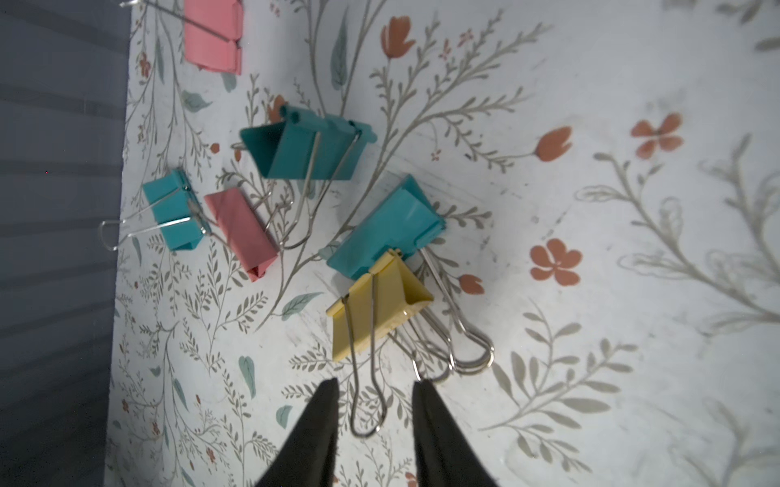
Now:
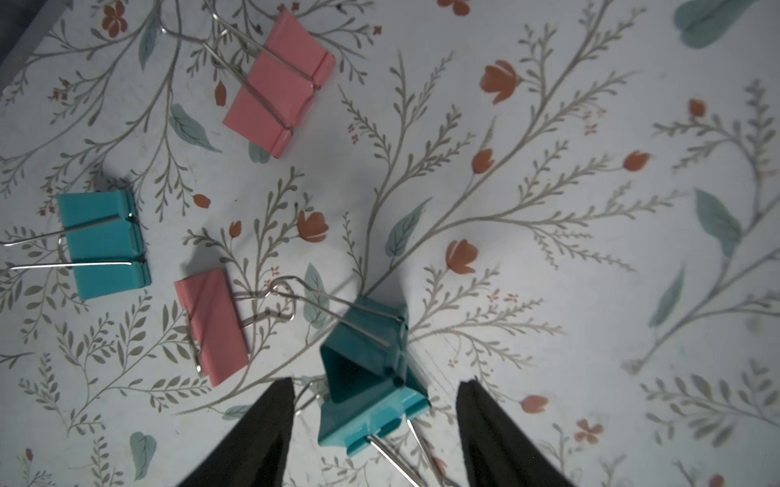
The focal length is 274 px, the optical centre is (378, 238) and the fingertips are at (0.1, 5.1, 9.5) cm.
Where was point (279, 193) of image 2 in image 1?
[251, 102]
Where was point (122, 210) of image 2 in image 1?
[179, 183]
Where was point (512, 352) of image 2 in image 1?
[496, 95]
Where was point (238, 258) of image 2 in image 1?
[246, 176]
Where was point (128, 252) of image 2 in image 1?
[188, 211]
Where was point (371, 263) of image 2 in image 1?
[327, 108]
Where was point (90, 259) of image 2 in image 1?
[168, 220]
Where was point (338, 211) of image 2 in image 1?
[289, 82]
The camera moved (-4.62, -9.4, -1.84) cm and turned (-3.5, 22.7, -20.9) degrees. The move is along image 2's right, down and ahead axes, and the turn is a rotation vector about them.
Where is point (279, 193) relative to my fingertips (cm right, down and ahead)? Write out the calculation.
In image 1: (251, 102)
Lens distortion: small
Corrected for the turn = (251, 102) rotated by (3.5, -22.7, 20.9) degrees = (163, -36)
Parallax in y = -36 - 193 = -229 px
Pixels from centre = -36 - 238 = -274 px
Depth = (focal length × move down - pixels from centre × move ahead) / parallax = (274 × (-9.4) - (-274) × (-1.84)) / (-229) = (-2575.6 - 504.16) / (-229) = -3079.76 / (-229) = 13.4 cm
Right of the camera = (x - centre x) × depth / focal length = (279 - 378) × 13.4 / 274 = -4.8 cm
Down from the camera = (y - centre y) × depth / focal length = (193 - 238) × 13.4 / 274 = -2.2 cm
Offset = (right, down, depth) - fingertips = (-4.8, -2.2, 13.4) - (0.1, 5.1, 9.5) = (-4.9, -7.3, 3.9) cm
If I closed now, would that point be between the fingertips? no
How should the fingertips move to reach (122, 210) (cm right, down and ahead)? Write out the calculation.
In image 1: (179, 183)
Lens distortion: small
Corrected for the turn = (179, 183) rotated by (3.5, -22.7, 20.9) degrees = (-13, -1)
Parallax in y = -1 - 210 = -211 px
Pixels from centre = -1 - 238 = -239 px
Depth = (focal length × move down - pixels from centre × move ahead) / parallax = (274 × (-9.4) - (-239) × (-1.84)) / (-211) = (-2575.6 - 439.76) / (-211) = -3015.36 / (-211) = 14.3 cm
Right of the camera = (x - centre x) × depth / focal length = (122 - 378) × 14.3 / 274 = -13.4 cm
Down from the camera = (y - centre y) × depth / focal length = (210 - 238) × 14.3 / 274 = -1.5 cm
Offset = (right, down, depth) - fingertips = (-13.4, -1.5, 14.3) - (0.1, 5.1, 9.5) = (-13.5, -6.6, 4.8) cm
If I closed now, would that point be between the fingertips? no
